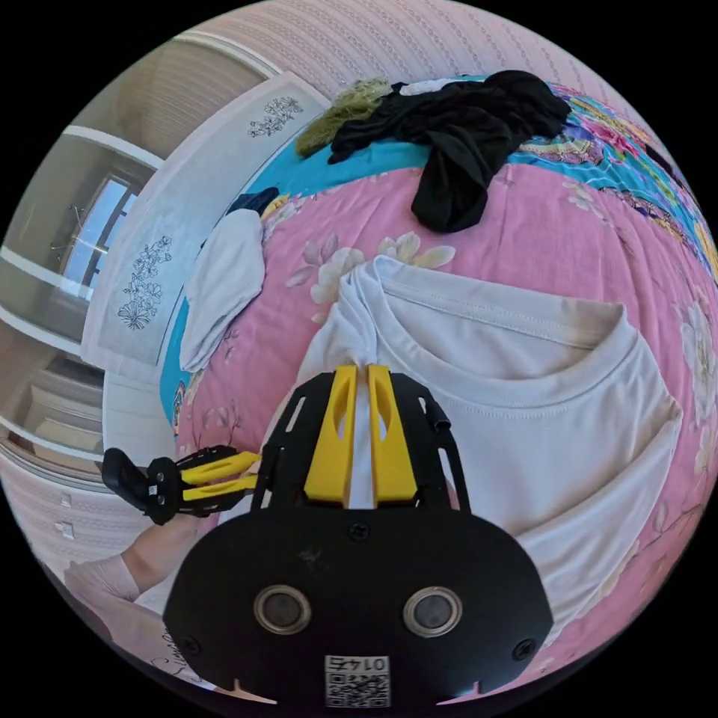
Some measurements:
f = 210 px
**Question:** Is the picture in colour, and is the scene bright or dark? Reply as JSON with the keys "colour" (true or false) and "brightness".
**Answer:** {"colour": true, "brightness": "bright"}

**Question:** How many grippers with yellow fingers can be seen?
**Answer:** Two grippers

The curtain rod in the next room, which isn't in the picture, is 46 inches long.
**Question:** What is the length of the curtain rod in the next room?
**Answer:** The curtain rod in the next room is 46 inches long.

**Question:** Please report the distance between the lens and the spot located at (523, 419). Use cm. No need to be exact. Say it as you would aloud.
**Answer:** eleven centimetres

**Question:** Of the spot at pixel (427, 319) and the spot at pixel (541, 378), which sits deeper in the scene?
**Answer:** the spot at pixel (427, 319)

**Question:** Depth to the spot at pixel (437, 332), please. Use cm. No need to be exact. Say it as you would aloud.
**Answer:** fifteen centimetres

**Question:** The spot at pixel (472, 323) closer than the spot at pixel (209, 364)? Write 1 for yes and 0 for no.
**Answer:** 1

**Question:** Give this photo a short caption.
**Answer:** Gripper handling a white shirt on a bed

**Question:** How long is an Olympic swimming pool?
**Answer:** 50 metres

